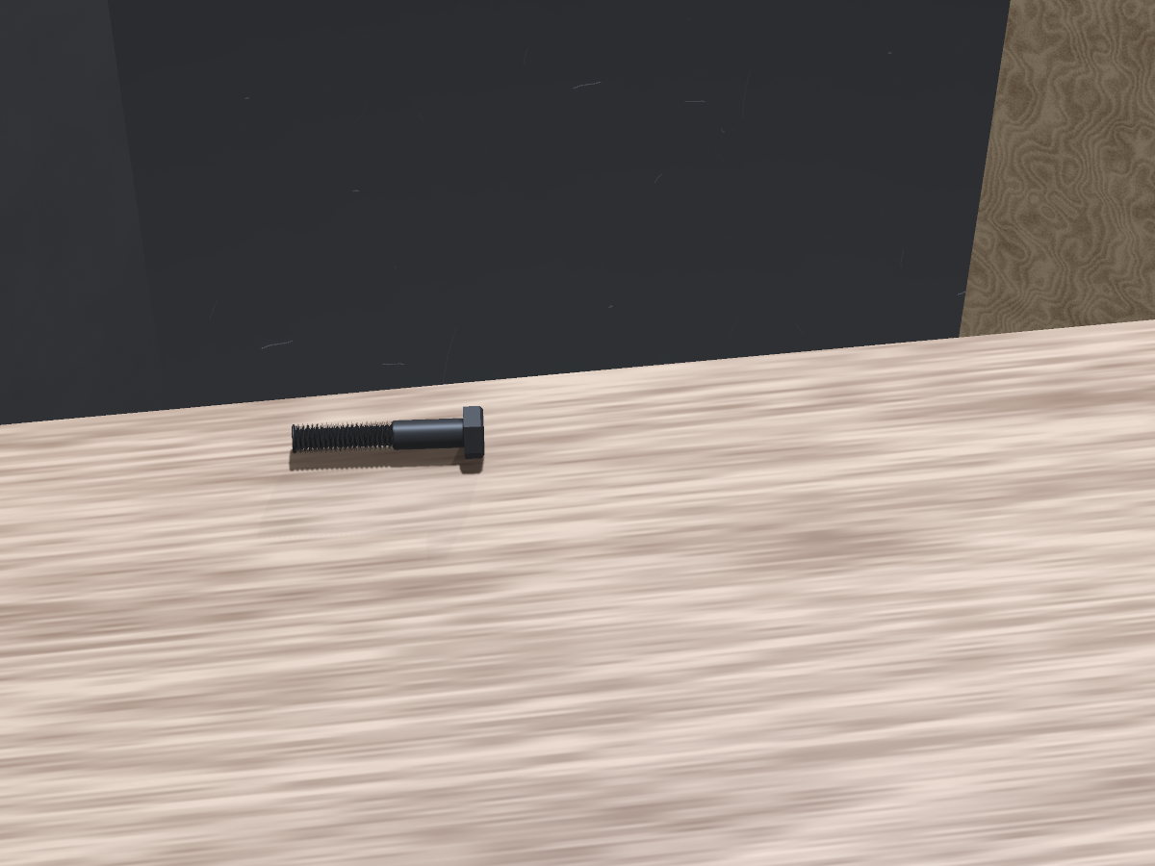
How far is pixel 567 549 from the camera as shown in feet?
1.528

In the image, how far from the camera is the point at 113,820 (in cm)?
43.1

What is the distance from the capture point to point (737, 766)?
0.438 metres

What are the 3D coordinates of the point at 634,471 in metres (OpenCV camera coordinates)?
(0.009, 0.006, 0.477)

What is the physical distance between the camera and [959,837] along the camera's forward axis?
1.411ft

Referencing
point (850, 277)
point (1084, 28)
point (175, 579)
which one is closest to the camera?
point (175, 579)

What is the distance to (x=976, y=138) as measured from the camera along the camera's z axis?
2.492 metres

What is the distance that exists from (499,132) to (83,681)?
6.777 ft

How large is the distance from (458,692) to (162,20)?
7.229ft

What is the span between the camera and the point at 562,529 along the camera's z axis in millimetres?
468

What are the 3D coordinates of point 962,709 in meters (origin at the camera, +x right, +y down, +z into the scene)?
(0.058, 0.042, 0.445)

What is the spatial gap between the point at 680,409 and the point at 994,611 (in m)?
0.064

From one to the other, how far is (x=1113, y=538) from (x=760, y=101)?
2076 mm

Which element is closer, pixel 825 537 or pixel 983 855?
pixel 983 855

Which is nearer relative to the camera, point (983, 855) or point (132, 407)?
point (983, 855)

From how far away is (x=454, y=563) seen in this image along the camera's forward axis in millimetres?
464

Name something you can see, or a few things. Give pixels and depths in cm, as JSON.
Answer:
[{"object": "bolt", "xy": [398, 435], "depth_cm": 47.4}]

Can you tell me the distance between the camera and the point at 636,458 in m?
0.479
